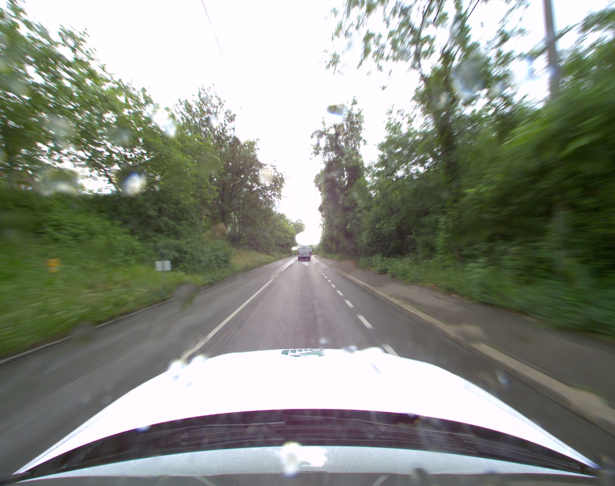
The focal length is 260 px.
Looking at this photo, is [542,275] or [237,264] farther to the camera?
[237,264]

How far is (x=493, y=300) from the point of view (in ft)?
19.4

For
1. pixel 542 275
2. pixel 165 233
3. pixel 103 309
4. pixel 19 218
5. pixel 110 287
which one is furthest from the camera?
pixel 165 233

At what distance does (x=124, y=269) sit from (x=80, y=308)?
4.92 m

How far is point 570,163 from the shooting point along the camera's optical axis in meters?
4.67

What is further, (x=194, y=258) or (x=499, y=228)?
(x=194, y=258)

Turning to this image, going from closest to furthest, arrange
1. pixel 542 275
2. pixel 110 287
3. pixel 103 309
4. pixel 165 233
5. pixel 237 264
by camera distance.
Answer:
pixel 542 275, pixel 103 309, pixel 110 287, pixel 165 233, pixel 237 264

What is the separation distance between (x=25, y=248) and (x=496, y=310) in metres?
13.8

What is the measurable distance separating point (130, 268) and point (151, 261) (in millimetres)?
1529

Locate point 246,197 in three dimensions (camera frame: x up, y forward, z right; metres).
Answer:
(5.80, 34.11, -8.02)

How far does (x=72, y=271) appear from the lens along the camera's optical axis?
27.2ft

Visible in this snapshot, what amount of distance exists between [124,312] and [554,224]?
34.7 ft

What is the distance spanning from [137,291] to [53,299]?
107 inches

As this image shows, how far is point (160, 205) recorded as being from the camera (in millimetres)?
15660

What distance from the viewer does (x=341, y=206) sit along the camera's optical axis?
2581 centimetres

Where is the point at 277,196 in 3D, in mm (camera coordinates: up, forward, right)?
(5909, 33903, -3955)

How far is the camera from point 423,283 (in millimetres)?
9773

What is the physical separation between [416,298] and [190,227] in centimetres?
1733

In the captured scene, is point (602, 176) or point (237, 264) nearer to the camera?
point (602, 176)

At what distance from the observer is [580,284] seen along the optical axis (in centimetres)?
497

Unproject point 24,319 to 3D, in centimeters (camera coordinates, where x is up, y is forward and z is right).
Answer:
(-153, 509, -575)

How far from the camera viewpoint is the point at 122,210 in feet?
46.5

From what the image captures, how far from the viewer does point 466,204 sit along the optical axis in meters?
7.92
